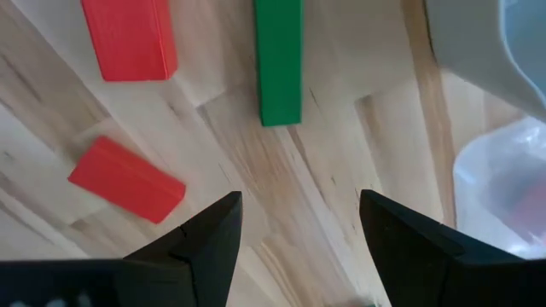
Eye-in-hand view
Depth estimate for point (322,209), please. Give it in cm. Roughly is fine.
23

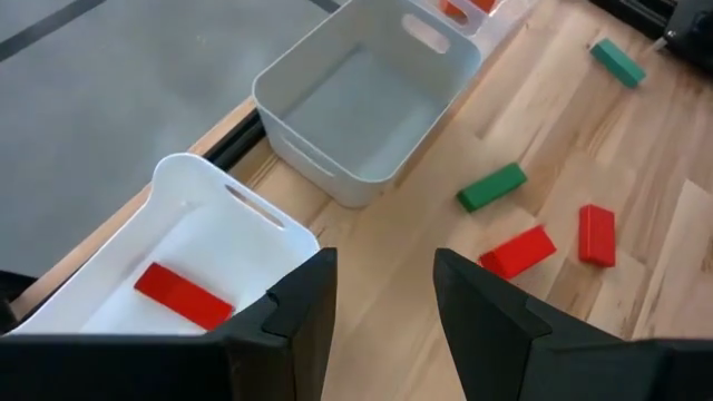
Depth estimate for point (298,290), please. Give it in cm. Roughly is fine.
8

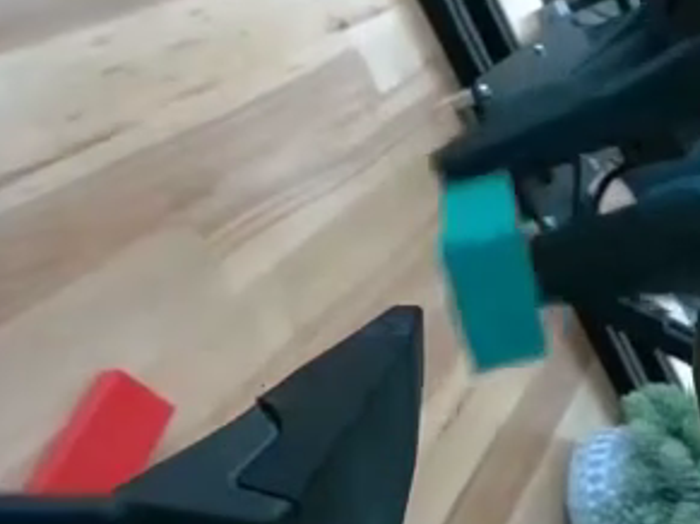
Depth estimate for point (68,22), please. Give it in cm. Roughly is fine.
36

